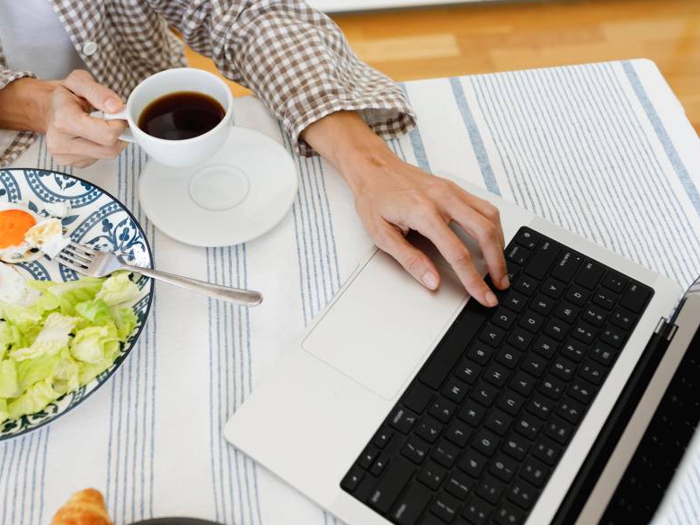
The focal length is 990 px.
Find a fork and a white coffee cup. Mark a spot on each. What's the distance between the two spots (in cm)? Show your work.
Fork: at (114, 262), depth ≈ 77.9 cm
White coffee cup: at (163, 88), depth ≈ 80.6 cm
Offset in the image plane ≈ 14.5 cm
Depth offset = 80.6 − 77.9 = 2.7 cm
Straight-line distance = √(offset in the image plane² + depth offset²) = √(14.5² + 2.7²) = 14.7 cm
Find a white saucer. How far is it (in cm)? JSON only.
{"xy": [223, 191], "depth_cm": 83.3}
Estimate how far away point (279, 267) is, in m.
0.806
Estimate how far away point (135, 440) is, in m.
0.724
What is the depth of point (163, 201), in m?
0.830
